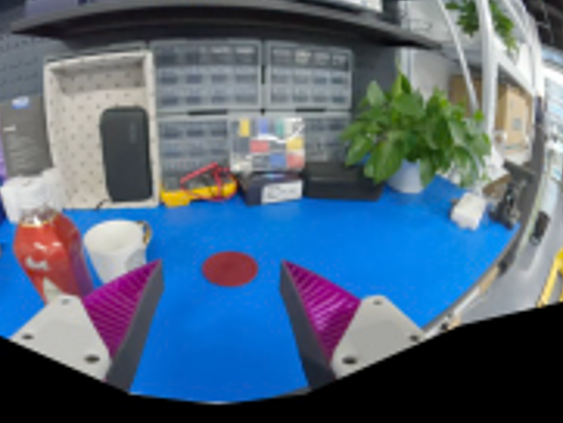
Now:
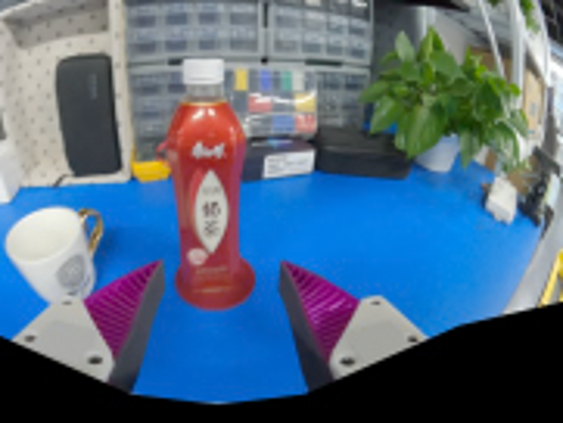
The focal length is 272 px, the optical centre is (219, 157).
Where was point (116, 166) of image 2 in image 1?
[148, 194]
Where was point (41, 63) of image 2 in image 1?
[83, 109]
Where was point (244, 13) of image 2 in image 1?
[246, 74]
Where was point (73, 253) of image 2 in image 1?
[137, 247]
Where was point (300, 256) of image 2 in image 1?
[289, 254]
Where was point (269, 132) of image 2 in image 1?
[266, 168]
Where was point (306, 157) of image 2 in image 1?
[295, 186]
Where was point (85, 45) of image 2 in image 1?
[121, 97]
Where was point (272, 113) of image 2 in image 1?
[268, 153]
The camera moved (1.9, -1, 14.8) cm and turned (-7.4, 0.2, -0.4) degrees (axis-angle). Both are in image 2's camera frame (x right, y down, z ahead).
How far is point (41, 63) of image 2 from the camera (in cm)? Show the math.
Match in image 1: (83, 109)
Lens distortion: too large to triangulate
Estimated depth ~ 42.0 cm
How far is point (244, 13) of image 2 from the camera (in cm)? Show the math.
Match in image 1: (246, 74)
Lens distortion: too large to triangulate
Estimated depth ~ 47.6 cm
